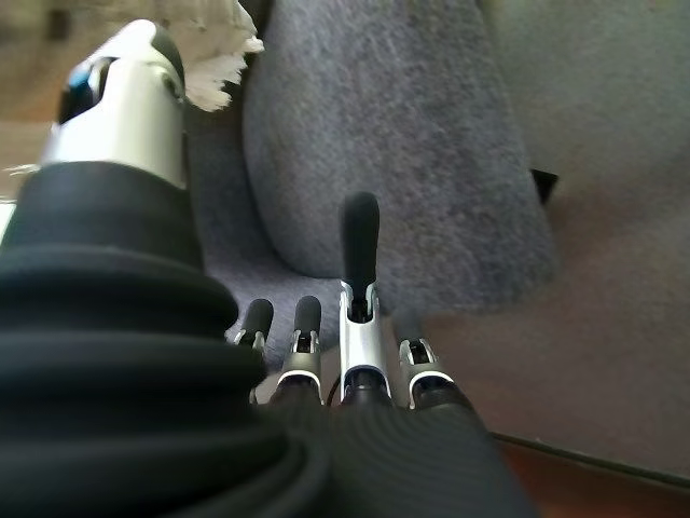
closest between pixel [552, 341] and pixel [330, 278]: pixel [330, 278]
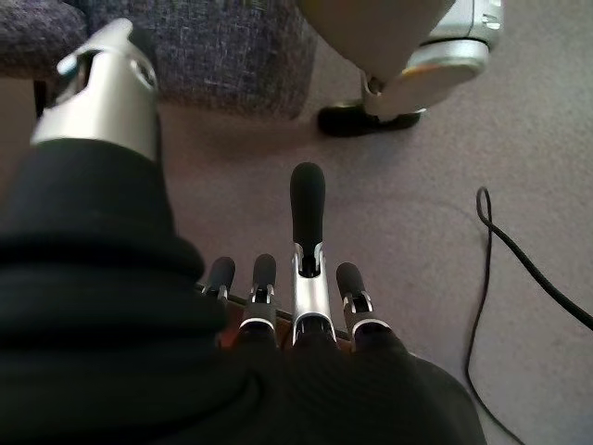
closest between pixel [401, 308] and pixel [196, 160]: pixel [401, 308]
